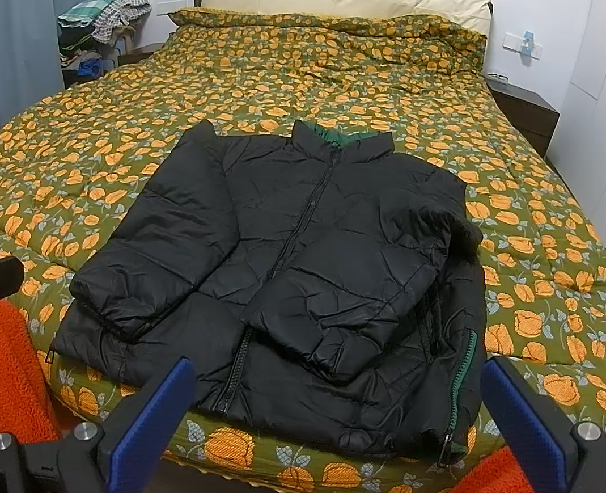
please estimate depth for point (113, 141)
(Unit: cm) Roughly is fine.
75 cm
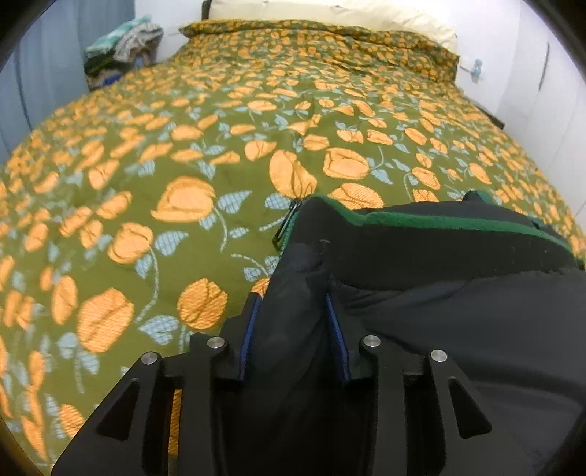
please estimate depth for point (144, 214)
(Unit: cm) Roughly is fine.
15 cm
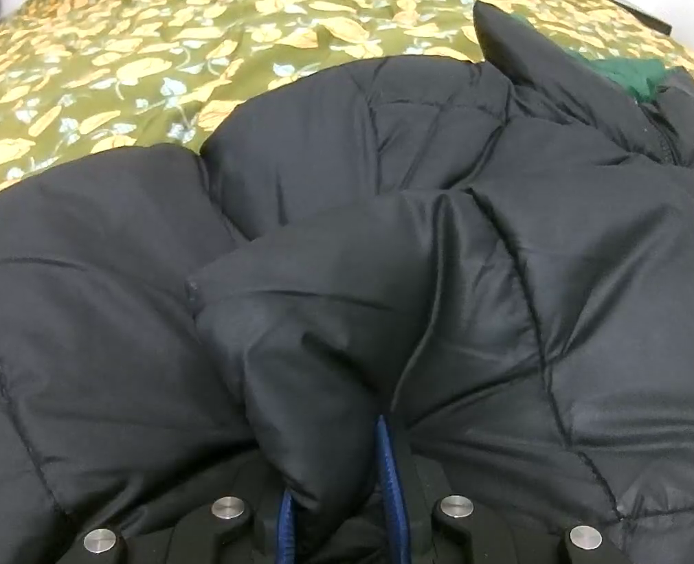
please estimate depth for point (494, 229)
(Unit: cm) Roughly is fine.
12 cm
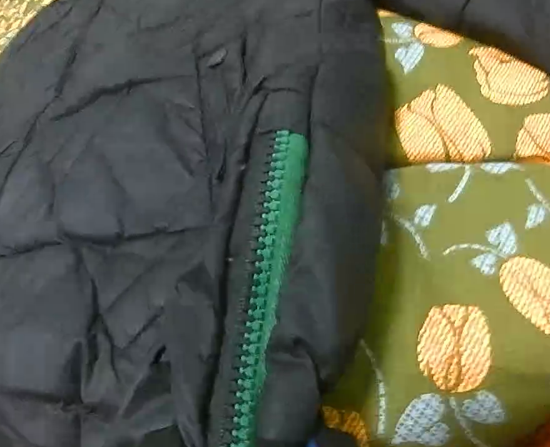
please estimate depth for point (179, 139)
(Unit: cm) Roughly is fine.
20 cm
